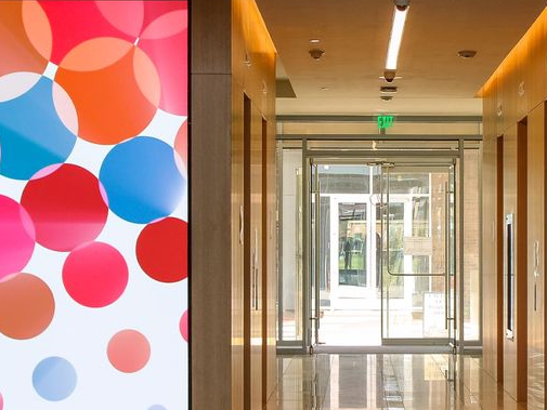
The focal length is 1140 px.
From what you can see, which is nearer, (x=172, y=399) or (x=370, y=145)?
(x=172, y=399)

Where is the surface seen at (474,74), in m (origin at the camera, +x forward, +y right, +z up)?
(13.25, 2.37, 1.55)

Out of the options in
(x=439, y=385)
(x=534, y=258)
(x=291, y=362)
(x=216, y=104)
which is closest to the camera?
(x=216, y=104)

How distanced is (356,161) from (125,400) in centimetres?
996

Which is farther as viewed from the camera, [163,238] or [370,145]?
[370,145]

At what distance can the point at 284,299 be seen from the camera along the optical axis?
1821cm

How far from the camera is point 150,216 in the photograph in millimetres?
8915

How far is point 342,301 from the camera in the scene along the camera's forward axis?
60.4 ft

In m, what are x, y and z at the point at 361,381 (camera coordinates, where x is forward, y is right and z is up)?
(13.80, 1.06, -2.15)

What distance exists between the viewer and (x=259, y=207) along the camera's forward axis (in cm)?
1154

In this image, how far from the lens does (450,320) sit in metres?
18.2

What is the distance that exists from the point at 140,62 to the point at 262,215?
332 cm

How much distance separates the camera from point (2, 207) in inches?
355

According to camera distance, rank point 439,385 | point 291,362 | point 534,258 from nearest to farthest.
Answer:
point 534,258, point 439,385, point 291,362

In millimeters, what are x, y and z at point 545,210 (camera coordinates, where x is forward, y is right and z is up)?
(10573, 2565, -50)

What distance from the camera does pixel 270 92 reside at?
1207 cm

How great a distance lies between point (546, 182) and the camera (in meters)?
10.4

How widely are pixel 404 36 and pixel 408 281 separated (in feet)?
26.3

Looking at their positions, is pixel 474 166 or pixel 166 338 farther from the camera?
pixel 474 166

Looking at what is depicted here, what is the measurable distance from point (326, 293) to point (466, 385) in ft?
17.7

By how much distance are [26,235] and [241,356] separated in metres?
1.94

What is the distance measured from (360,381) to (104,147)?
19.6ft

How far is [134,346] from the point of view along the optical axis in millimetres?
8904
